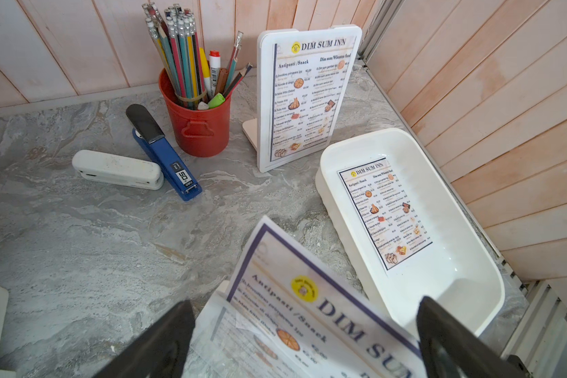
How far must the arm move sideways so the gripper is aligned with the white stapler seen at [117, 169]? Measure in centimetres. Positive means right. -25.5
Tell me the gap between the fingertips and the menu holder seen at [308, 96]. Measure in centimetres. 30.7
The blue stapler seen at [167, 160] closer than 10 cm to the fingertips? no
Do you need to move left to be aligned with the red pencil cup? yes
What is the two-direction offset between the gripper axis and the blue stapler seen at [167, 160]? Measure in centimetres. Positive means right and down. -19.8, 4.1
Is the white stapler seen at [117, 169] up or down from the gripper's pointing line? down
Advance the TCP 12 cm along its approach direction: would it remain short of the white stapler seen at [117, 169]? yes
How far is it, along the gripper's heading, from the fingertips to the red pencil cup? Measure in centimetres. 26.1
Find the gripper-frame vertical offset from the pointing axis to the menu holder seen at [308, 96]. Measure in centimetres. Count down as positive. -3.3
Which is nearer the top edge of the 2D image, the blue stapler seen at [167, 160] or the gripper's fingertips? the blue stapler seen at [167, 160]
